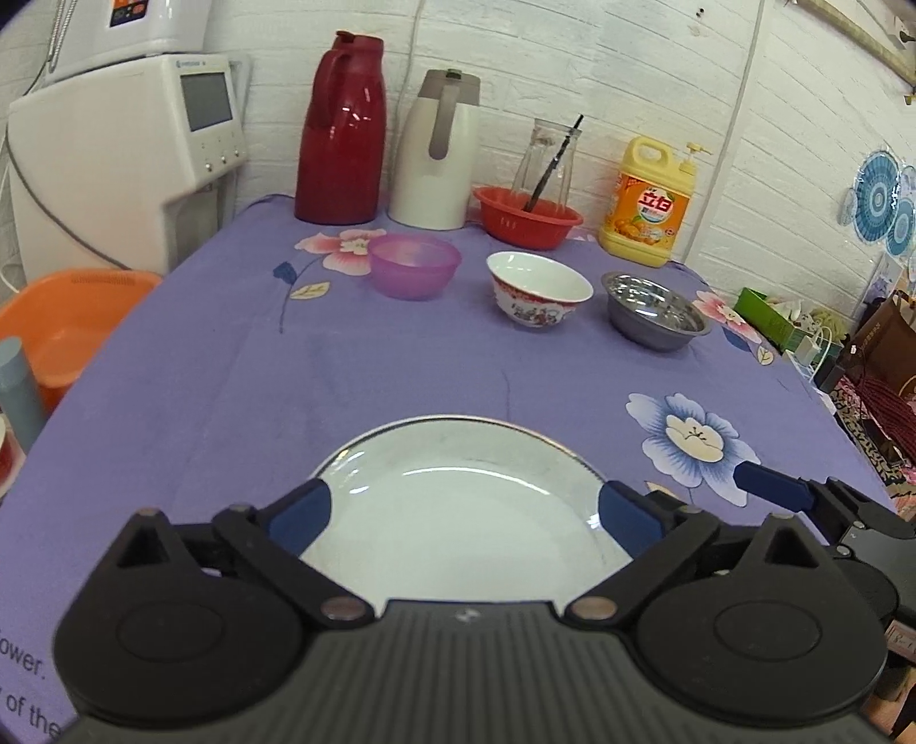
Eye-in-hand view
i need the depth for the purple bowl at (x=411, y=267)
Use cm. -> 39.7 centimetres
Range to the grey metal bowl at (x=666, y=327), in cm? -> 41.7 centimetres
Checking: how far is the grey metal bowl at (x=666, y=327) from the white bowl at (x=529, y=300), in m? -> 0.154 metres
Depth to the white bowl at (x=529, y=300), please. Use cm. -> 39.2 centimetres
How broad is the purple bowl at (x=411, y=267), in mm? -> 87 millimetres
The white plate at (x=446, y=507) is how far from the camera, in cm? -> 21.4 centimetres
